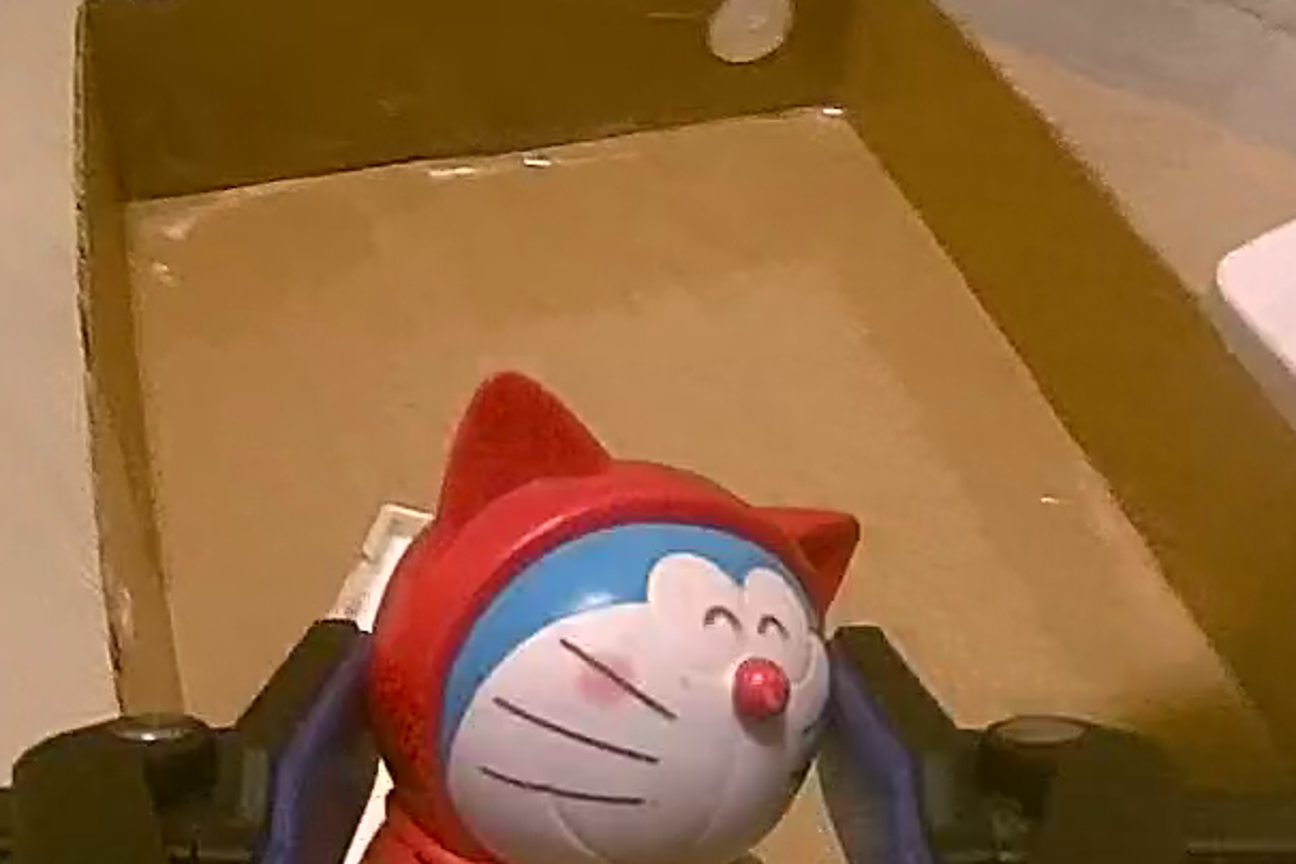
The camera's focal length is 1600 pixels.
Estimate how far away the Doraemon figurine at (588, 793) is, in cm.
13.9
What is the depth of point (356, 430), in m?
0.353
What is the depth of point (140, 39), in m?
0.383
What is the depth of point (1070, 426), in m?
0.357
